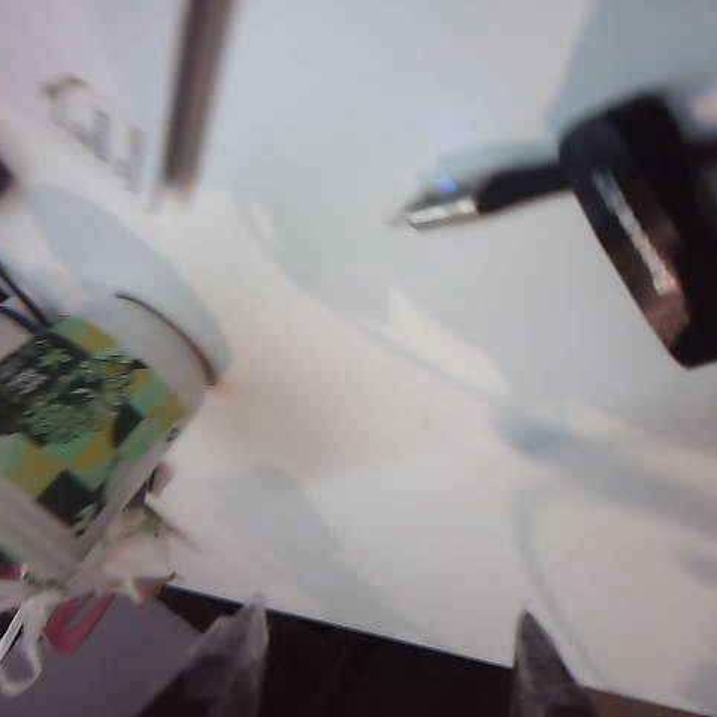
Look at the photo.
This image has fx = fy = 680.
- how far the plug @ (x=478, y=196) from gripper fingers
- 7.4 cm
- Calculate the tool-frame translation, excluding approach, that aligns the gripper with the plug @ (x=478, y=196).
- 1.3 cm to the right and 4.2 cm up
